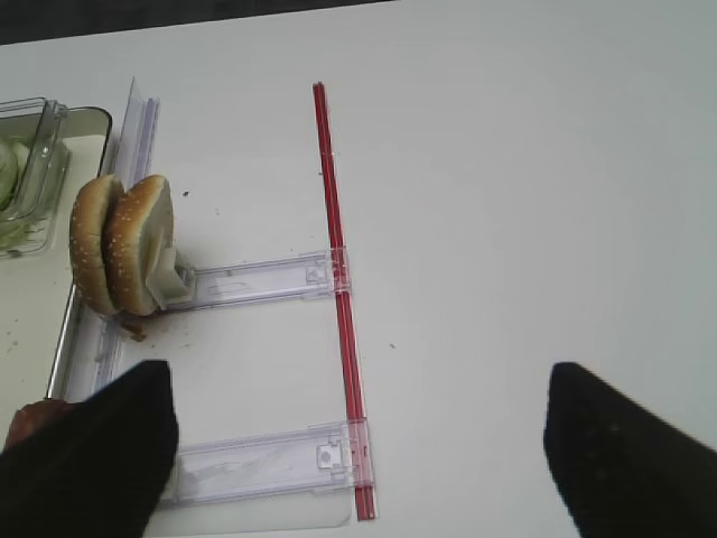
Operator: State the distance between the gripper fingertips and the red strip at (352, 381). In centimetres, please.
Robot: approx 24.2 cm
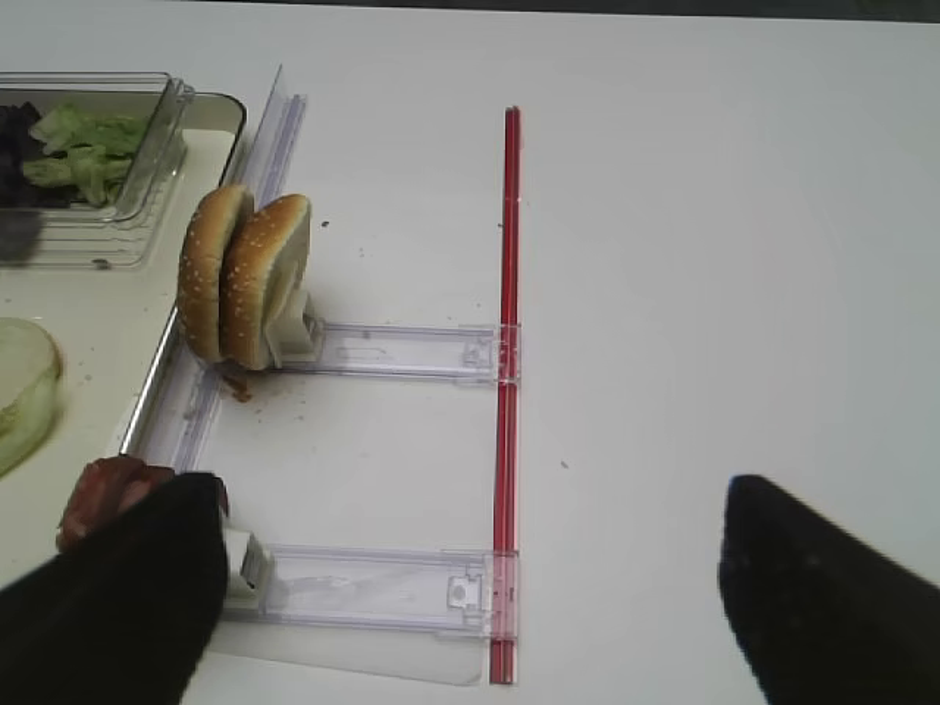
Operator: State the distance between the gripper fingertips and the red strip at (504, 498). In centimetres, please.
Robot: approx 24.3 cm
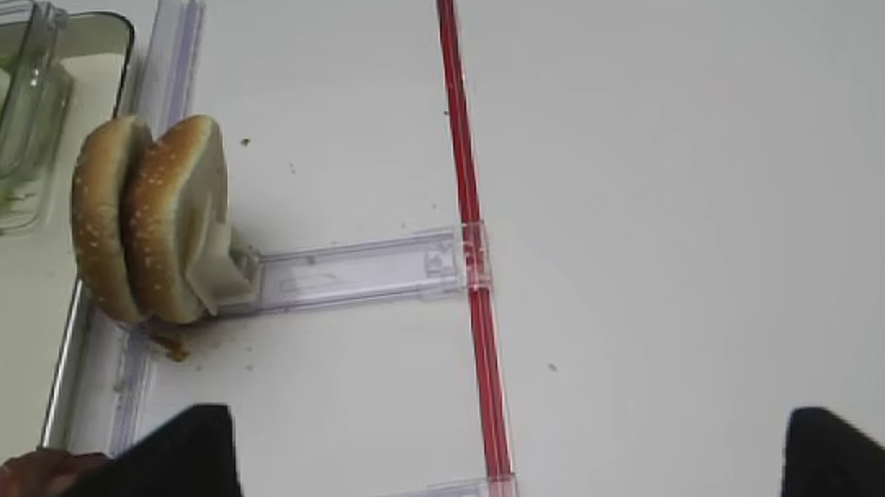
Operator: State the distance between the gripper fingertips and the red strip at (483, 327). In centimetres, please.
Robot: approx 26.1 cm
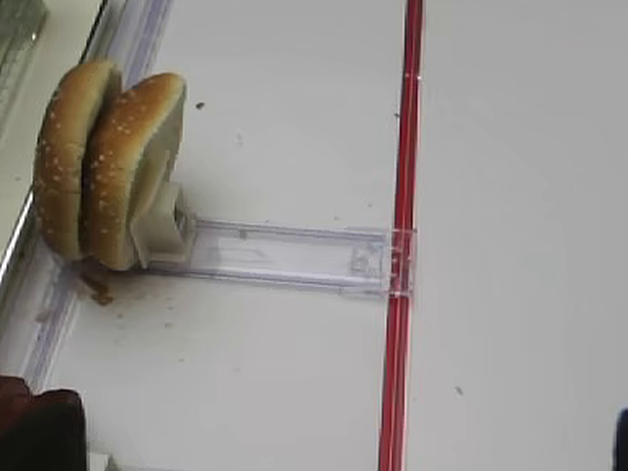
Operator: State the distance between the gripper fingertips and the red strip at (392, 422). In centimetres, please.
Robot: approx 24.1 cm
